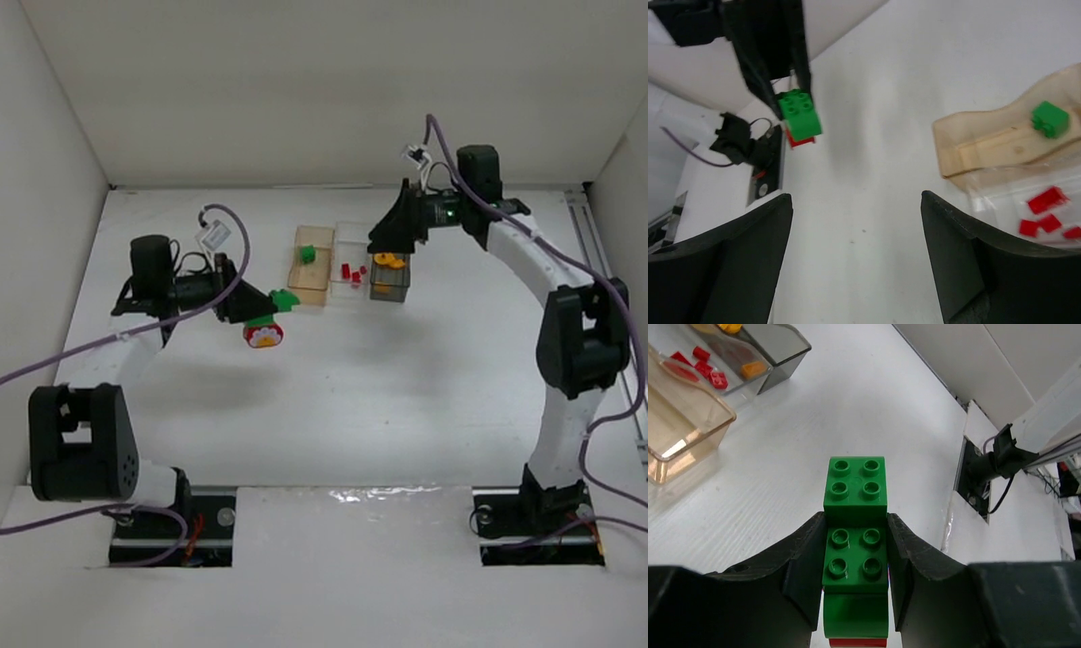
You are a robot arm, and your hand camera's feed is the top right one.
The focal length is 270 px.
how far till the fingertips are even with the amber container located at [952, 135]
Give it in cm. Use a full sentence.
Ignoring sideways offset, the amber container located at [952, 135] is ahead of the fingertips along the gripper's axis by 17.8cm.
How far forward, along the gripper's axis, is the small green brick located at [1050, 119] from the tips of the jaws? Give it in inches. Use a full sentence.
The forward offset of the small green brick located at [1050, 119] from the gripper's fingertips along the tool axis is 5.5in.
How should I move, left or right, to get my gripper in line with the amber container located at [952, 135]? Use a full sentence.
Measured against the claw, the amber container located at [952, 135] lies right.
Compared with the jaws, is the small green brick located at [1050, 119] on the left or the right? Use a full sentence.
Compared with the jaws, the small green brick located at [1050, 119] is off to the right.
